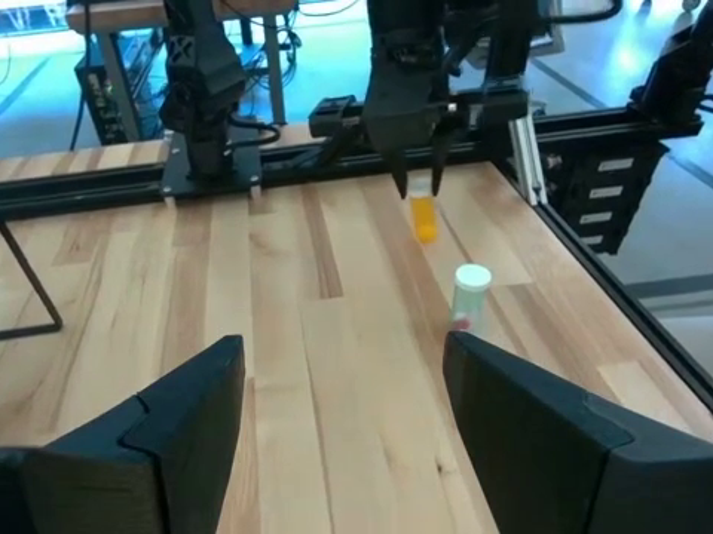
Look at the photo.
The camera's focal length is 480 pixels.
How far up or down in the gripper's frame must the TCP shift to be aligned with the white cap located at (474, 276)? down 8 centimeters
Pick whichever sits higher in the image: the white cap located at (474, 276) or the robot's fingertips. the white cap located at (474, 276)
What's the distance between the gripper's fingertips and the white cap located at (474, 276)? 30 centimeters
